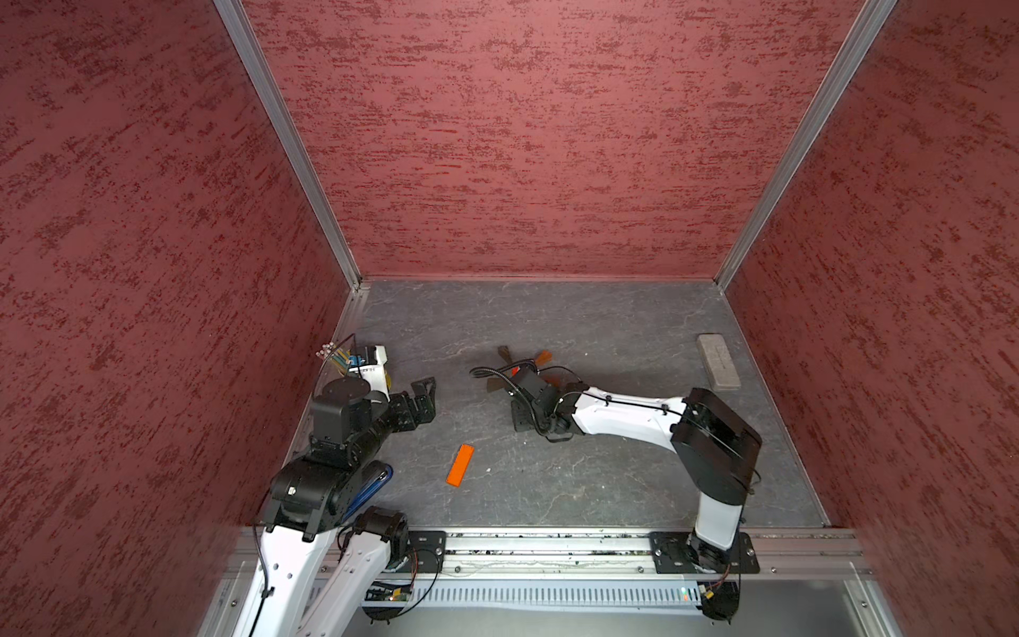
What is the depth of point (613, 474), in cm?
85.7
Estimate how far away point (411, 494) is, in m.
0.83
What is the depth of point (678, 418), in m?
0.50
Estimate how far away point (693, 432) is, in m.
0.48
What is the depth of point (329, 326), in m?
1.14
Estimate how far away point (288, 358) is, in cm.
92.2
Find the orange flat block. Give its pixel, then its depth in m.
(464, 456), 0.872 m
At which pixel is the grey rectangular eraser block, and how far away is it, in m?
(713, 346), 1.037 m
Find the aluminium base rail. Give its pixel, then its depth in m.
(465, 550), 0.769 m
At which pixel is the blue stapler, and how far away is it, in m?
(362, 499), 0.807 m
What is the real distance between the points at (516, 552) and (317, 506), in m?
0.48
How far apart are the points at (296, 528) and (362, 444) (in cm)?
11.5
